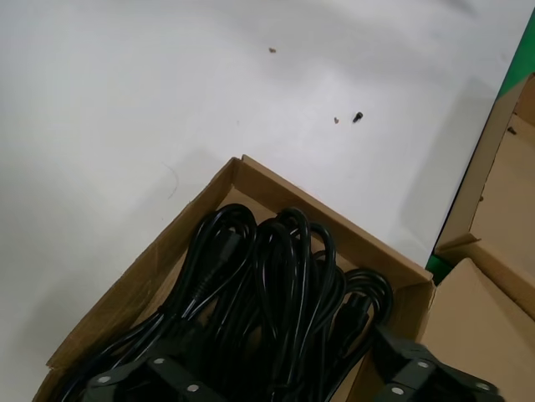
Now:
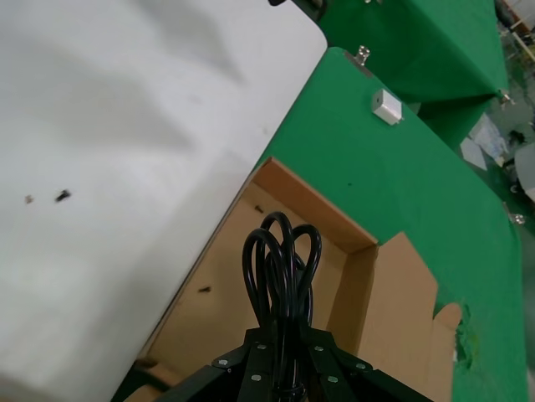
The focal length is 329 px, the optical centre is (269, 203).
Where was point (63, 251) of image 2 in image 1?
[366, 159]
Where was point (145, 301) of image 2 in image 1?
[431, 203]
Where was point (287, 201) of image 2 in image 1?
out of view
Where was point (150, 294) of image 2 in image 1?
[433, 198]
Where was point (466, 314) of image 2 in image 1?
out of view
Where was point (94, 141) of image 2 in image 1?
[367, 74]
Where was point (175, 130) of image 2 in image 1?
[424, 62]
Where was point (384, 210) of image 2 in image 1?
out of view
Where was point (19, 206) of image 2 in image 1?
[331, 125]
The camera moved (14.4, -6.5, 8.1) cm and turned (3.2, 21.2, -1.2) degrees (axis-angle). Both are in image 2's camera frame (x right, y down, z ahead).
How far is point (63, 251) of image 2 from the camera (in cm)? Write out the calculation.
In image 1: (366, 159)
Lens distortion: small
Without the rotation = (366, 159) rotated by (-3.2, -21.2, 1.2) degrees = (242, 180)
Shift in x = 242 - 63 = 179 px
Pixels from centre = 242 - 269 = -27 px
Depth = (focal length * move right - pixels from centre * move ahead) / shift = (329 * 14.4 - (-27) * 8.1) / 179 = (4737.6 - (-218.7)) / 179 = 4956.3 / 179 = 27.7 cm
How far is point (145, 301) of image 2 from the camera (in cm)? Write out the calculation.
In image 1: (431, 203)
Lens distortion: small
Without the rotation = (431, 203) rotated by (-3.2, -21.2, 1.2) degrees = (298, 223)
Shift in x = 298 - 145 = 153 px
Pixels from centre = 298 - 269 = 29 px
Depth = (focal length * move right - pixels from centre * move ahead) / shift = (329 * 14.4 - 29 * 8.1) / 153 = (4737.6 - 234.9) / 153 = 4502.7 / 153 = 29.4 cm
